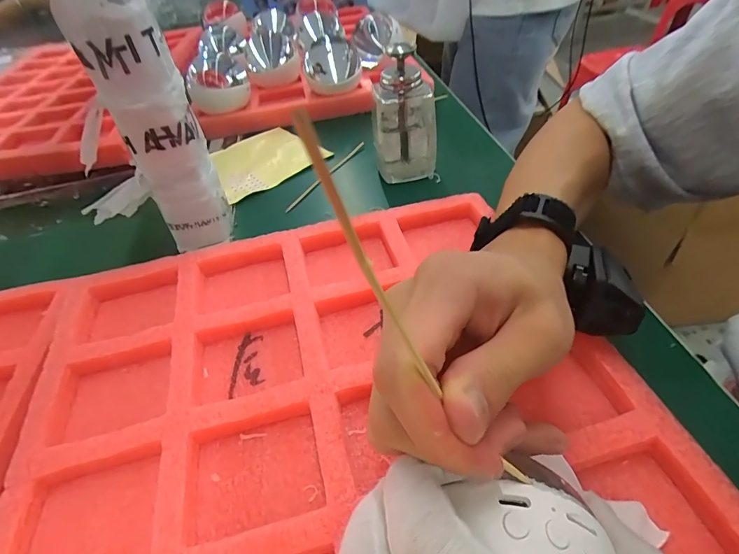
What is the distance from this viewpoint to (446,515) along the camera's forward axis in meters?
0.115

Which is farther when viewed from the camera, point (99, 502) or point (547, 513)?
point (99, 502)

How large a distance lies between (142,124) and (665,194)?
0.402m

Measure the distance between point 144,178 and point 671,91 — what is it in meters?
0.392

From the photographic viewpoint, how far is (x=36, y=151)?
47.4 centimetres

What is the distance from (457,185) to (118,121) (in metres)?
0.515

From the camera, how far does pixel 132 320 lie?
0.304 meters

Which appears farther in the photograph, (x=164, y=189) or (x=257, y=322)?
(x=164, y=189)

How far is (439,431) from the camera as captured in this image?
0.116 meters

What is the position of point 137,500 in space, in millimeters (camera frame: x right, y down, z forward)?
(-118, 114, 210)

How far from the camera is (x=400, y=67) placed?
0.369m

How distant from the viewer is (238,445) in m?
0.226

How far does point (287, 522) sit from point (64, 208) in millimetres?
476

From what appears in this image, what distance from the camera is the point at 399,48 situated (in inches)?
14.53

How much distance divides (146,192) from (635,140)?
382mm

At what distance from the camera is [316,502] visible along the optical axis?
0.200 metres

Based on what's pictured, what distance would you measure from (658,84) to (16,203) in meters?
0.627

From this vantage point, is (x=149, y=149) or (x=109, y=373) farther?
(x=149, y=149)

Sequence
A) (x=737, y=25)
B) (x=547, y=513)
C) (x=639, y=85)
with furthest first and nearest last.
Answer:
(x=639, y=85), (x=737, y=25), (x=547, y=513)

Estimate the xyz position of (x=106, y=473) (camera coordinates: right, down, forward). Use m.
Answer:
(-0.141, 0.105, 0.219)

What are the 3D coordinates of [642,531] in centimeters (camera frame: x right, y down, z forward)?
(11.9, 11.1, 17.9)

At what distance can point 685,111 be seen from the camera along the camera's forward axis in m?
0.276

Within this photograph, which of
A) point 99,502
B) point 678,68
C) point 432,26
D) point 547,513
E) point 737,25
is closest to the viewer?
point 547,513
